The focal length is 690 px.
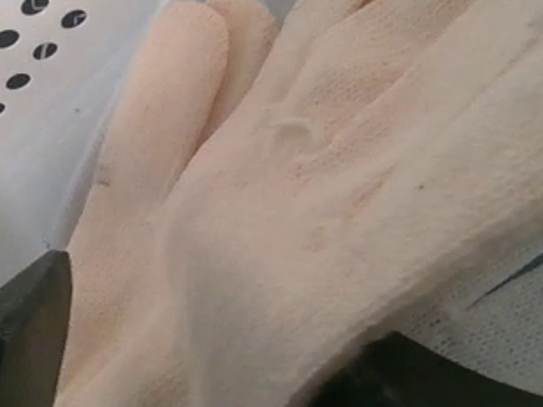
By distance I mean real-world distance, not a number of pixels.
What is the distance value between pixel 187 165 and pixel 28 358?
73 millimetres

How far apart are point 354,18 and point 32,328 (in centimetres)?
8.9

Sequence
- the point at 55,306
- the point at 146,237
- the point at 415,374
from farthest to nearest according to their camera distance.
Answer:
the point at 146,237 > the point at 55,306 > the point at 415,374

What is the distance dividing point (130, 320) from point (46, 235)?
0.264 feet

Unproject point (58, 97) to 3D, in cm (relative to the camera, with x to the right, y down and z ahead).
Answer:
(-7.2, -3.6, 22.6)

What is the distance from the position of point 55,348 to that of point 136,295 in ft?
0.137

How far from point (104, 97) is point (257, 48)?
2.72 inches

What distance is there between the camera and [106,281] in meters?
0.178

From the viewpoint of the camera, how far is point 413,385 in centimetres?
8.2

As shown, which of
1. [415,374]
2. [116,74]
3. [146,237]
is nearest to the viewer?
[415,374]

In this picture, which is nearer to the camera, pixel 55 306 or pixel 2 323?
pixel 2 323

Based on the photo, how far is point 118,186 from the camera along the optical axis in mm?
183

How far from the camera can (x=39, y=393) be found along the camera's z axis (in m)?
0.115

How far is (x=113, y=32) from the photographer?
0.697 feet

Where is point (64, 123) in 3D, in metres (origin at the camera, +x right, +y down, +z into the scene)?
(-0.072, -0.028, 0.231)

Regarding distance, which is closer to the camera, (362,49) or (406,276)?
(406,276)

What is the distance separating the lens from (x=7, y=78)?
209mm

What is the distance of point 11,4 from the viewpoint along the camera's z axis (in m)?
0.183

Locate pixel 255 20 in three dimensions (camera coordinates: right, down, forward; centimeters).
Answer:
(-0.4, -4.8, 18.0)

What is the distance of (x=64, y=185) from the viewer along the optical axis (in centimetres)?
23.2

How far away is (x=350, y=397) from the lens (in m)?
0.087

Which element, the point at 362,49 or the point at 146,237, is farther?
the point at 146,237

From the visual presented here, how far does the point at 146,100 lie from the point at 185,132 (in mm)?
14
